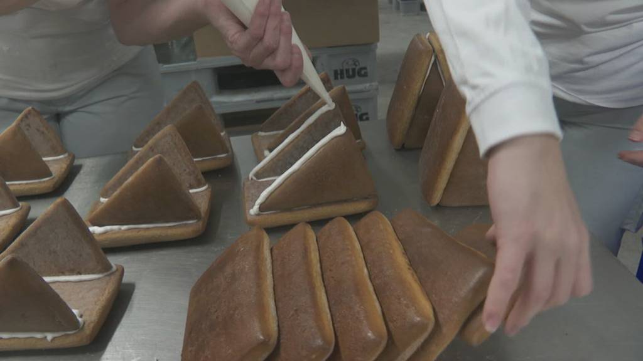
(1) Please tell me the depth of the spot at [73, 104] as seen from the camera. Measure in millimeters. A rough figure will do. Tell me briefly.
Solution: 952 millimeters from the camera.
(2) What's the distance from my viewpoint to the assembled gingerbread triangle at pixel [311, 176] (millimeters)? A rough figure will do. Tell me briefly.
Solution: Close to 739 millimeters.
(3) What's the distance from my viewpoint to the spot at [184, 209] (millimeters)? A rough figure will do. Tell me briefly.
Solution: Close to 739 millimeters.
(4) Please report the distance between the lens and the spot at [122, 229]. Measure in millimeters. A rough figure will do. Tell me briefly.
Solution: The spot at [122, 229] sits about 745 millimeters away.
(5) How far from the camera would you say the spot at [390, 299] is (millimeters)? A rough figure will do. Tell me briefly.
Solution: About 590 millimeters.
